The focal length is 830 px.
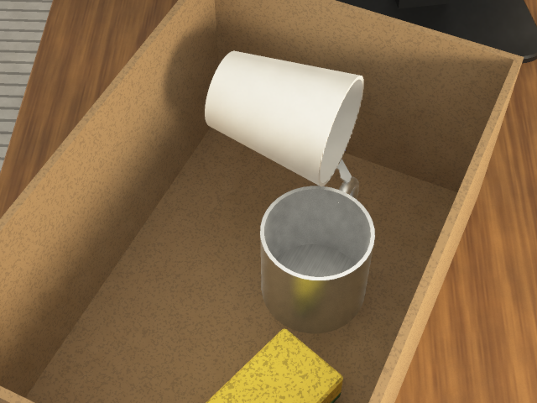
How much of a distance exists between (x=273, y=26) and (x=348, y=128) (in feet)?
0.351

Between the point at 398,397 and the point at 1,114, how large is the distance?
1.306 meters

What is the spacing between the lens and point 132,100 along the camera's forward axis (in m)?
0.619

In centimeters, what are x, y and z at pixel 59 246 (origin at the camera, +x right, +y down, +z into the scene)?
(-15.0, 3.2, 59.4)

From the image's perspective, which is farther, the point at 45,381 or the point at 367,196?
the point at 367,196

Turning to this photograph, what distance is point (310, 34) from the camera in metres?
0.676

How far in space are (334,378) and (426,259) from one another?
153 millimetres

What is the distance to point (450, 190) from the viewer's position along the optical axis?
0.743 meters

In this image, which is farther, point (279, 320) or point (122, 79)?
point (279, 320)

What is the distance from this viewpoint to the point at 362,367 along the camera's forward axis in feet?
2.103

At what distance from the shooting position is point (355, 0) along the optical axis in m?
0.886

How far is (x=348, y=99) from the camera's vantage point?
657 millimetres

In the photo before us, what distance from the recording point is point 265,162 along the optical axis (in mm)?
763

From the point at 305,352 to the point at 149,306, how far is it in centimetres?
14.1

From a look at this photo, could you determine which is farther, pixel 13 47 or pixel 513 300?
pixel 13 47

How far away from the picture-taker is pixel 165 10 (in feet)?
2.931

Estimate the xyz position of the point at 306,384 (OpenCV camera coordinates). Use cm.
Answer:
(2.8, 13.3, 59.9)
